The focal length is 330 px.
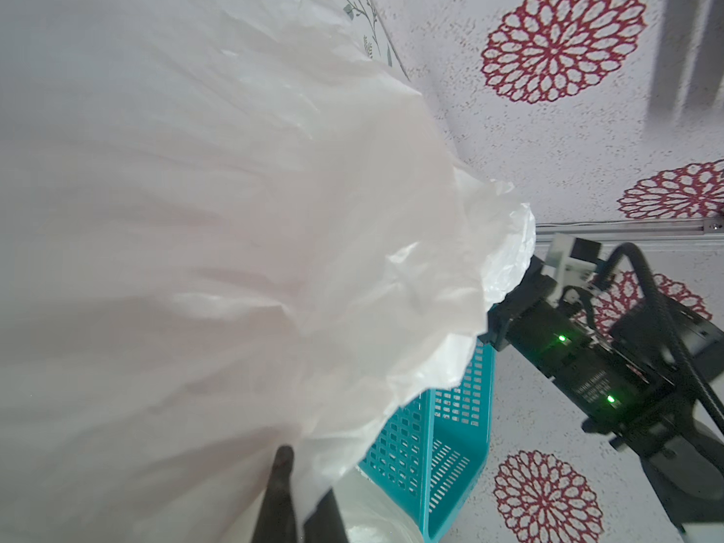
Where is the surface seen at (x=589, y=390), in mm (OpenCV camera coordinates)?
(199, 100, 334)

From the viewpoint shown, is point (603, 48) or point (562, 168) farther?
point (562, 168)

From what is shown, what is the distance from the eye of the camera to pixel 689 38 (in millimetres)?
458

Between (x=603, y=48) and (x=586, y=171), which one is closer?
(x=603, y=48)

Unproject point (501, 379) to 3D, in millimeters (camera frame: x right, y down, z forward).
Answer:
(313, 237, 828)

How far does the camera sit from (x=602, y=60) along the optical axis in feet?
1.622

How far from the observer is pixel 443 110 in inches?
23.86

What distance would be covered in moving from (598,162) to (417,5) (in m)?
0.421

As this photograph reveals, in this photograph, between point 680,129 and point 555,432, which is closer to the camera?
point 680,129

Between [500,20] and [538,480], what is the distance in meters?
0.767

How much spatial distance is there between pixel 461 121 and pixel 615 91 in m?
0.199

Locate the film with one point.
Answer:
(163, 238)

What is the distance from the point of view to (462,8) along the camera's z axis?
1.486ft

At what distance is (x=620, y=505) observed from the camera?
67.4 centimetres

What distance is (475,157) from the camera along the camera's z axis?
0.702m

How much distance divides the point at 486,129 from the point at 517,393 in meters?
0.535

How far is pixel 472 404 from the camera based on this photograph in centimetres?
52.8

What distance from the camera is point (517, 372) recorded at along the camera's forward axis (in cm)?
82.0
